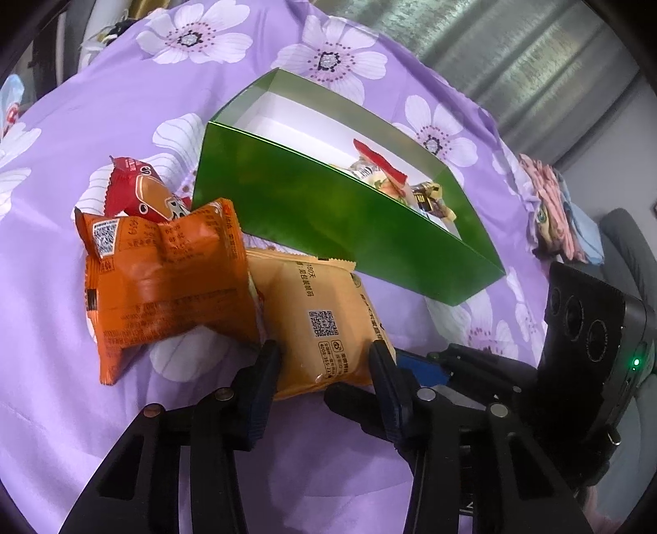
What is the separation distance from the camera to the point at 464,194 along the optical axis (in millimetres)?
270

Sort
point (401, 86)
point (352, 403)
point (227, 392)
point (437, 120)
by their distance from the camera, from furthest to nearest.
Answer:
1. point (437, 120)
2. point (401, 86)
3. point (352, 403)
4. point (227, 392)

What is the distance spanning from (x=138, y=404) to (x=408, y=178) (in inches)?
15.07

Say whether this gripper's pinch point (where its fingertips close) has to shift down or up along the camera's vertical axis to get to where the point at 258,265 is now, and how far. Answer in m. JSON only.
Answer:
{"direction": "up", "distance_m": 0.043}

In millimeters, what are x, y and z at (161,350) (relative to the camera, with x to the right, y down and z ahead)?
(-79, 33, 99)

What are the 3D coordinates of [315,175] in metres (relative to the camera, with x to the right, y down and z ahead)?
(-0.006, -0.056, 0.126)

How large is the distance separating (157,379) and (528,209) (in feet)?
2.859

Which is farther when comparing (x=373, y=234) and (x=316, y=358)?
(x=373, y=234)

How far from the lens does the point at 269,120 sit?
10.15 inches

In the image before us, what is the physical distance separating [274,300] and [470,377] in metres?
0.125

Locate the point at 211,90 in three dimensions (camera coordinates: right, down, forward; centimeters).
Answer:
(-13.9, -23.0, 21.9)

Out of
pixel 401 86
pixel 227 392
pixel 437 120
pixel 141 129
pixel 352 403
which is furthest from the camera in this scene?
pixel 437 120

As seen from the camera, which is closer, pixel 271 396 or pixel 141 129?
pixel 271 396

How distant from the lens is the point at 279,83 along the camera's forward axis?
0.221 meters

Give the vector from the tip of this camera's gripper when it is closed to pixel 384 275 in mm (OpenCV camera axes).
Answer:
(48, -39, 73)

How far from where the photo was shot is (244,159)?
0.380ft

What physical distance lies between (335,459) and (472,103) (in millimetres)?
659

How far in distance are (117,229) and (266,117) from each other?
0.263m

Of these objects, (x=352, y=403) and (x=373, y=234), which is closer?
(x=352, y=403)

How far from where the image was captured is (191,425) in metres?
0.058

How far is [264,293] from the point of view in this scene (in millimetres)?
131

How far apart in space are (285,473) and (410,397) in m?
0.075

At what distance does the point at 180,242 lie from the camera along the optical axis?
83mm

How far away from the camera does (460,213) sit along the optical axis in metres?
0.271

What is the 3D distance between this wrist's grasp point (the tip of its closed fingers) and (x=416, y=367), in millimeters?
58

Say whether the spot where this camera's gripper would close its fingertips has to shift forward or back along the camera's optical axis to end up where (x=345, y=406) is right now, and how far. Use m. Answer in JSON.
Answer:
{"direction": "back", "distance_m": 0.024}

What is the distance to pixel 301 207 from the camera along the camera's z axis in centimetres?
14.5
